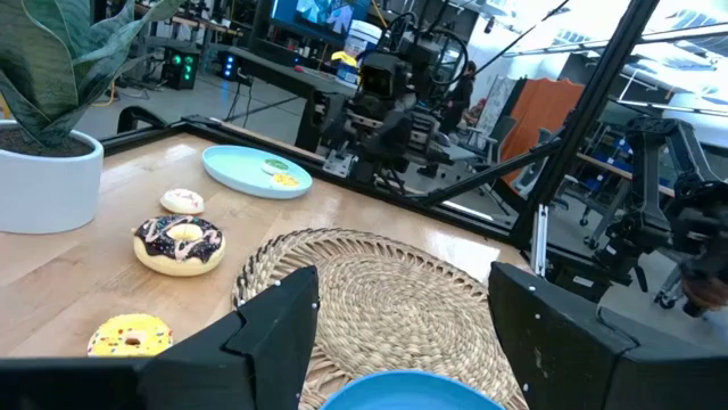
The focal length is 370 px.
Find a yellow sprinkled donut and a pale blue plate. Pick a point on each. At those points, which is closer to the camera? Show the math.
Yellow sprinkled donut: pixel (134, 335), depth ≈ 25.6 cm
Pale blue plate: pixel (233, 163), depth ≈ 62.9 cm
Comparison: 25.6 < 62.9
Closer: yellow sprinkled donut
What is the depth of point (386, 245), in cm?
56.6
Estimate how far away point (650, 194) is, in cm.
74.7
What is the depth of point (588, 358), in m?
0.06
